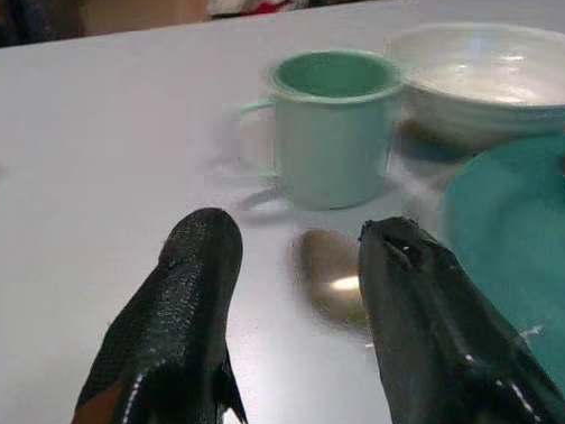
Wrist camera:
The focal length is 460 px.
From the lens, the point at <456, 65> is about 0.394m away.
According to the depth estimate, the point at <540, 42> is 0.372m from the camera.
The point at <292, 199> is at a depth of 0.306m.
